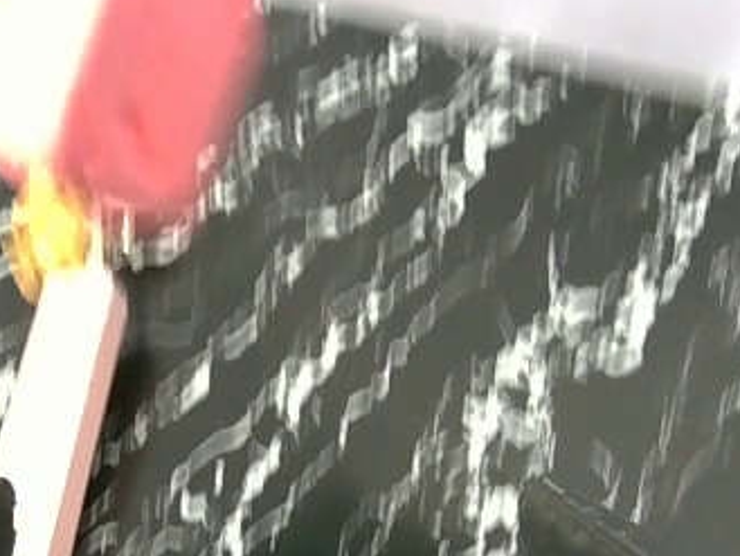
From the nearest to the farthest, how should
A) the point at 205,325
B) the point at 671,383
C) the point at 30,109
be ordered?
the point at 30,109
the point at 671,383
the point at 205,325

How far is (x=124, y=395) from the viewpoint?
0.49 metres

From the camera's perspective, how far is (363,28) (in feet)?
2.37

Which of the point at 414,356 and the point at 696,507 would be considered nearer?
the point at 696,507

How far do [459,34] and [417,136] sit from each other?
0.364ft

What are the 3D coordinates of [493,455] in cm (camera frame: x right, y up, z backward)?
(6.0, -8.7, -43.1)

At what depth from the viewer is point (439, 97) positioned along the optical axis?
640 mm

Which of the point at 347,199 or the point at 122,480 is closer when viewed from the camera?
the point at 122,480

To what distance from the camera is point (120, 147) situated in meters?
0.14

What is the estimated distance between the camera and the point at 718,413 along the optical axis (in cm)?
43.0

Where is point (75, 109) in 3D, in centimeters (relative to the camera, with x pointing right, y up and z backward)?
(-4.5, 2.6, -13.4)

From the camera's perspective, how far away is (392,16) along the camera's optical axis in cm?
71.0

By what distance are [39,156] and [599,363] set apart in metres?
0.37

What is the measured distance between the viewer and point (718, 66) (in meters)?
0.57

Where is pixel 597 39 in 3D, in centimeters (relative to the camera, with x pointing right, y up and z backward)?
(14.5, 15.2, -61.0)

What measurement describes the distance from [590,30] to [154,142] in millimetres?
512

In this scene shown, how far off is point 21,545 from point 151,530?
65mm

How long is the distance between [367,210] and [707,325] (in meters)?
0.21

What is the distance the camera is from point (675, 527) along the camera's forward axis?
0.39m

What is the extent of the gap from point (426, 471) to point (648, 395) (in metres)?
0.12

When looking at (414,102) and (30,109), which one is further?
(414,102)

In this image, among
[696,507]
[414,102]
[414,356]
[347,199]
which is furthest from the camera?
[414,102]

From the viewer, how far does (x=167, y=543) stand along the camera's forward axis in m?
0.42
